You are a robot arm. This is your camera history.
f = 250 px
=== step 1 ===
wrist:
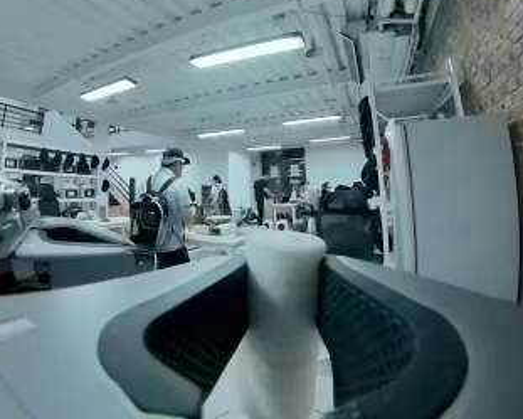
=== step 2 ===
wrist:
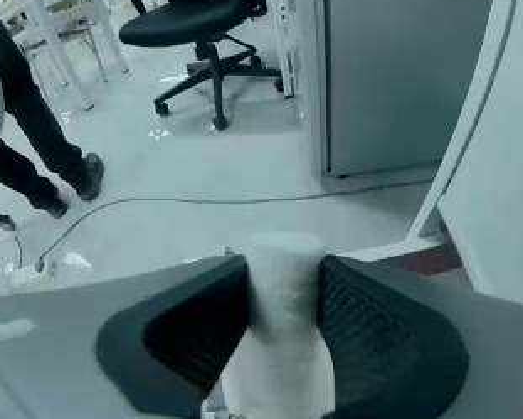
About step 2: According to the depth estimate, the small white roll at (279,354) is 0.12 metres from the camera.
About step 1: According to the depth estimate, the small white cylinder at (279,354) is 0.11 metres from the camera.
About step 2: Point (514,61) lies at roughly 0.06 metres from the camera.
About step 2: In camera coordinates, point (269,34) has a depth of 1.56 metres.
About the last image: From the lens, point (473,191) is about 0.11 metres away.
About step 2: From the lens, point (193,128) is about 1.06 metres away.
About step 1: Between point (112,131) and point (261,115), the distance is 2.95 metres.
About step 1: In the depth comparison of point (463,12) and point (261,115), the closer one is point (463,12).
